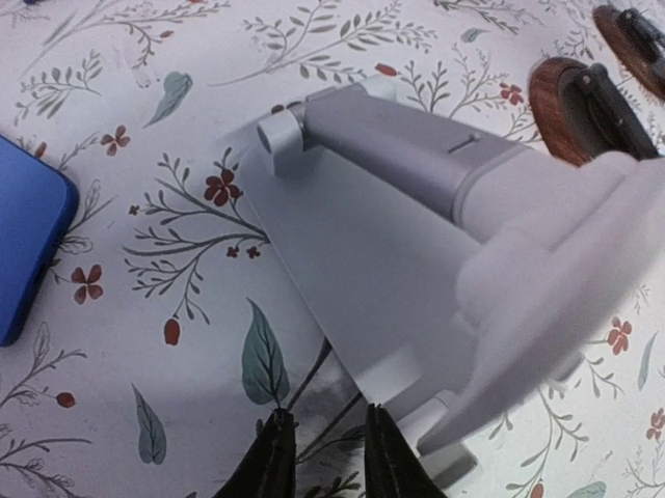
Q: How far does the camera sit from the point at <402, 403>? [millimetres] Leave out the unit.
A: 103
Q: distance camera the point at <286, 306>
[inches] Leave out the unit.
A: 4.2
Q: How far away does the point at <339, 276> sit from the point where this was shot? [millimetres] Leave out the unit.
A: 111
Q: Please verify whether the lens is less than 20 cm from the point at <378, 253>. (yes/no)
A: Yes.
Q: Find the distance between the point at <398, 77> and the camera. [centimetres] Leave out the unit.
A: 13.5
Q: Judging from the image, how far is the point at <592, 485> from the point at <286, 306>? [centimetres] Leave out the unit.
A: 15.5
